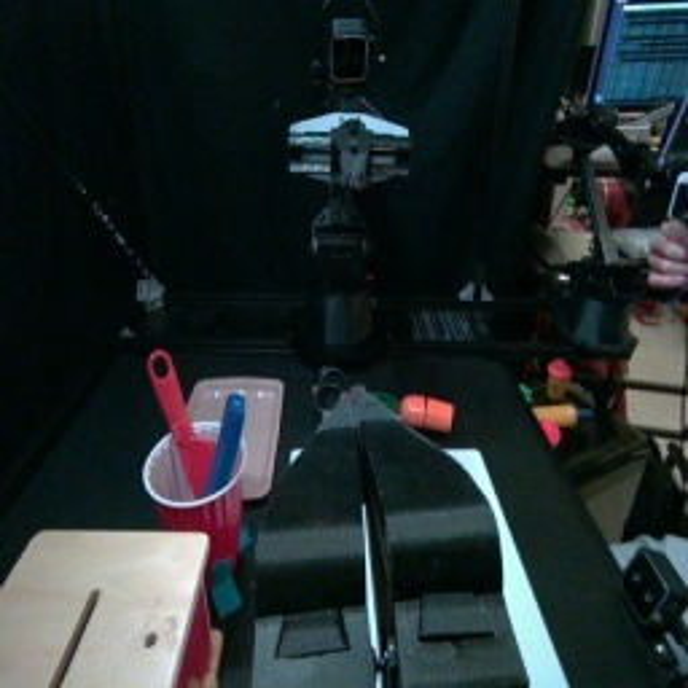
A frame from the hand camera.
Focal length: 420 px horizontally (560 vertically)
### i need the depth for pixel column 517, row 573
About 7 cm from the camera.

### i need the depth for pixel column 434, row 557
About 7 cm from the camera.

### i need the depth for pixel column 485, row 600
About 7 cm from the camera.

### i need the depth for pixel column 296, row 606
About 7 cm from the camera.

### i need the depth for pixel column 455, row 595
About 7 cm from the camera.

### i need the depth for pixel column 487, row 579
About 7 cm from the camera.

